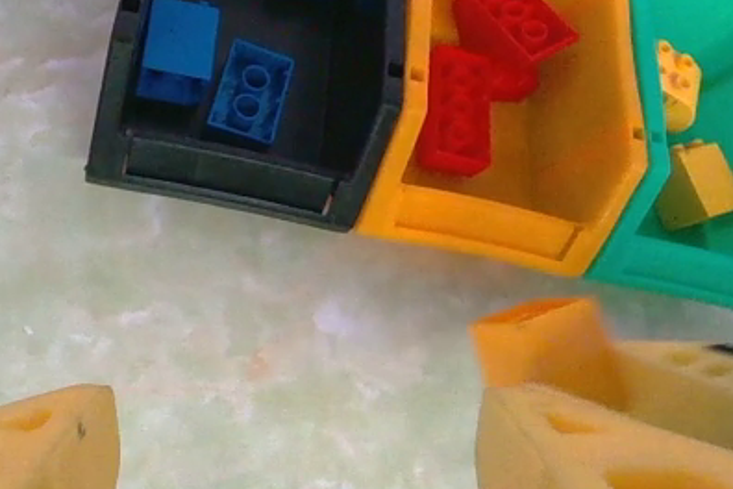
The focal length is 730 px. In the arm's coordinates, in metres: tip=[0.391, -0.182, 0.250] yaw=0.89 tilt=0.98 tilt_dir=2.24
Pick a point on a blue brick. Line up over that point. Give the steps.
Blue brick: pixel (254, 84)
Spot straight below the gripper: (121, 449)
Gap right in the image ≈ 0.043 m
Gap up in the image ≈ 0.166 m
Image right, in the arm's axes = (cos(yaw), sin(yaw)) = (cos(0.89), sin(0.89)) = (0.629, 0.777)
Image up, in the arm's axes = (-sin(yaw), cos(yaw)) = (-0.777, 0.629)
Move = gap right * image right + gap up * image up = 0.043 * (0.629, 0.777) + 0.166 * (-0.777, 0.629) = (-0.102, 0.138) m
Target = tip + move = (0.391, -0.182) + (-0.102, 0.138) = (0.289, -0.044) m
Distance to move = sqrt((-0.102)^2 + 0.138^2) = 0.172 m
Lined up already (within 0.02 m)? 0.172 >= 0.02, so no
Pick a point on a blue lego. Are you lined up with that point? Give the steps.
Blue lego: pixel (184, 28)
Spot straight below the gripper: (121, 449)
Gap right in the image ≈ 0.005 m
Gap up in the image ≈ 0.179 m
Image right, in the arm's axes = (cos(yaw), sin(yaw)) = (cos(0.89), sin(0.89)) = (0.629, 0.777)
Image up, in the arm's axes = (-sin(yaw), cos(yaw)) = (-0.777, 0.629)
Move = gap right * image right + gap up * image up = 0.005 * (0.629, 0.777) + 0.179 * (-0.777, 0.629) = (-0.136, 0.116) m
Target = tip + move = (0.391, -0.182) + (-0.136, 0.116) = (0.255, -0.066) m
Distance to move = sqrt((-0.136)^2 + 0.116^2) = 0.179 m
Lined up (within 0.02 m)? 0.179 >= 0.02, so no
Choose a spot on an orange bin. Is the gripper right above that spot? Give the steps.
Orange bin: pixel (561, 150)
Spot straight below the gripper: (121, 449)
Gap right in the image ≈ 0.205 m
Gap up in the image ≈ 0.148 m
Image right, in the arm's axes = (cos(yaw), sin(yaw)) = (cos(0.89), sin(0.89)) = (0.629, 0.777)
Image up, in the arm's axes = (-sin(yaw), cos(yaw)) = (-0.777, 0.629)
Move = gap right * image right + gap up * image up = 0.205 * (0.629, 0.777) + 0.148 * (-0.777, 0.629) = (0.014, 0.252) m
Target = tip + move = (0.391, -0.182) + (0.014, 0.252) = (0.405, 0.070) m
Distance to move = sqrt(0.014^2 + 0.252^2) = 0.252 m
Lined up (within 0.02 m)? 0.252 >= 0.02, so no
